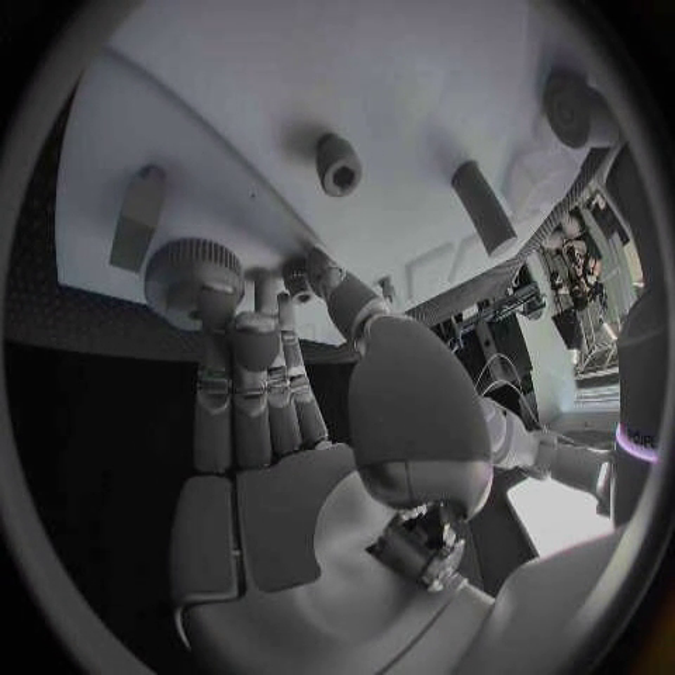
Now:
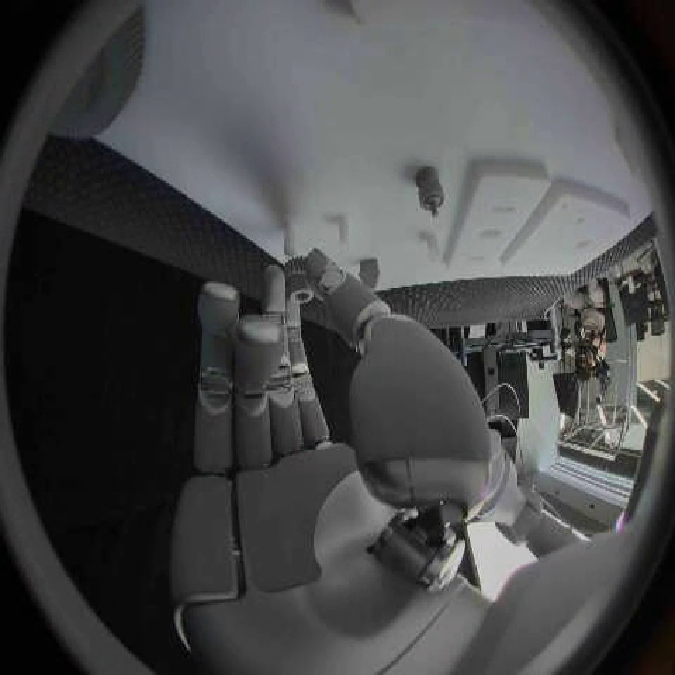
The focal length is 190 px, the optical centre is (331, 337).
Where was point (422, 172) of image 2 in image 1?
[381, 280]
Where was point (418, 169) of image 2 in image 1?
[379, 279]
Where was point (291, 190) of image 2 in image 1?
[314, 310]
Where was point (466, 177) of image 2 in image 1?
[406, 269]
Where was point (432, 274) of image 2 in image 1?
[405, 307]
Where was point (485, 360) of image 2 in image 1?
[480, 335]
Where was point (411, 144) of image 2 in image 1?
[373, 274]
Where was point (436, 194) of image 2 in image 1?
[390, 292]
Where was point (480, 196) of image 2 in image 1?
[416, 275]
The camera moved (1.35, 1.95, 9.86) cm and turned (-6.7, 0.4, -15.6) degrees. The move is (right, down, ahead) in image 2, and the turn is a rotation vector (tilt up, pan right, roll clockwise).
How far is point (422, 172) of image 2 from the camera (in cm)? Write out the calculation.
Match in image 1: (381, 280)
Lens distortion: too large to triangulate
Depth by eye ≈ 8.1 cm
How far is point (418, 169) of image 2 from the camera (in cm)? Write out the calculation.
Match in image 1: (379, 279)
Lens distortion: too large to triangulate
Depth by eye ≈ 8.1 cm
